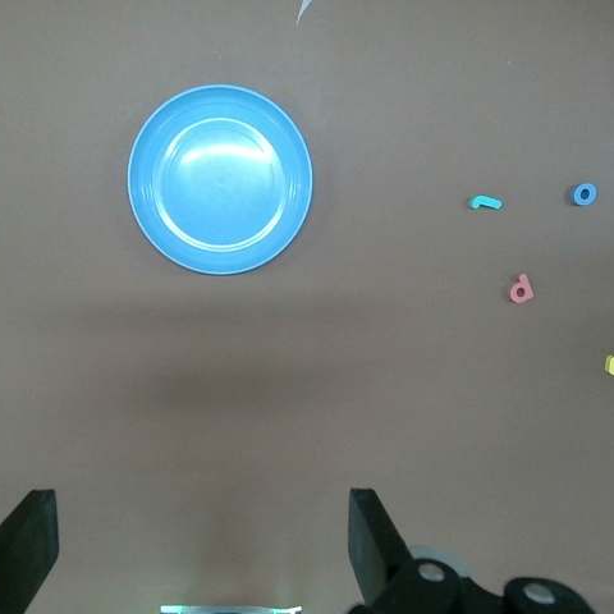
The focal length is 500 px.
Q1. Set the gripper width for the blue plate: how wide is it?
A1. 7.8 inches

